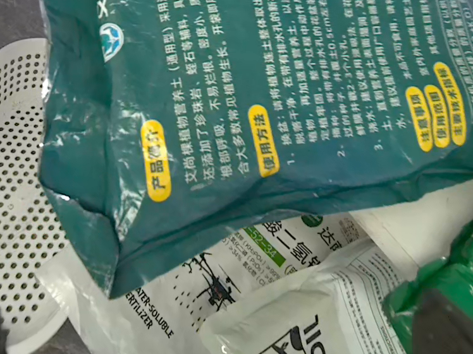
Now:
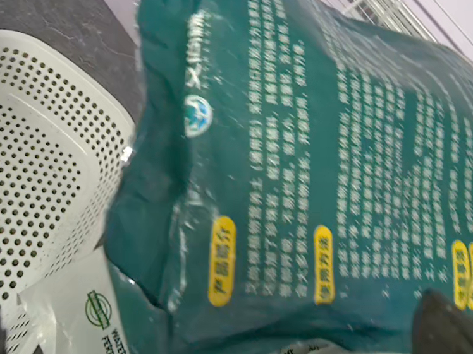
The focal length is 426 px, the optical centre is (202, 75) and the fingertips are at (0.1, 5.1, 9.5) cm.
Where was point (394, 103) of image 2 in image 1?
out of view
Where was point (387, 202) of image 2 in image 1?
[323, 68]
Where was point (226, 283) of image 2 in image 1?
[164, 178]
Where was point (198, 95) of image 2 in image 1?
[109, 22]
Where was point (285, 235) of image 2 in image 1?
[216, 121]
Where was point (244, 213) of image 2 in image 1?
[170, 112]
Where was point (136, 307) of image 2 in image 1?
[74, 217]
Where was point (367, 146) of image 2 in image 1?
[288, 20]
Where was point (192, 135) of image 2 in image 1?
[109, 59]
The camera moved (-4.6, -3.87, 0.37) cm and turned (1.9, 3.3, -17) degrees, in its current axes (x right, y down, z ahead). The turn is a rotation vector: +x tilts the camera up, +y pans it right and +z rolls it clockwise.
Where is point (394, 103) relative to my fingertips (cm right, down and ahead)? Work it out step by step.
Match in image 1: out of view, so can't triangulate
Estimated depth ~ 22.2 cm
Right of the camera = (x - centre x) * depth / focal length = (394 - 202) * 22.2 / 426 = 10.0 cm
Down from the camera = (y - centre y) * depth / focal length = (103 - 75) * 22.2 / 426 = 1.5 cm
From the fingertips = (right, down, depth) - fingertips = (10.0, 1.5, 22.2) - (0.1, 5.1, 9.5) = (9.9, -3.6, 12.7) cm
Between the fingers? no
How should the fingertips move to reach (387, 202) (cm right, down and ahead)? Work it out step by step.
Match in image 1: (323, 68)
Lens distortion: small
With the camera's turn undone = (323, 68) rotated by (-1.9, -3.3, 17) degrees = (292, 114)
Parallax in x = 292 - 387 = -95 px
Pixels from centre = 292 - 202 = 90 px
Depth = (focal length * move right - pixels from centre * move ahead) / parallax = (426 * (-4.6) - 90 * 0.37) / (-95) = (-1959.6 - 33.3) / (-95) = -1992.9 / (-95) = 21.0 cm
Right of the camera ~ 9.1 cm
Down from the camera ~ 5.8 cm
From the fingertips = (right, down, depth) - fingertips = (9.1, 5.8, 21.0) - (0.1, 5.1, 9.5) = (9.0, 0.7, 11.5) cm
Between the fingers? no
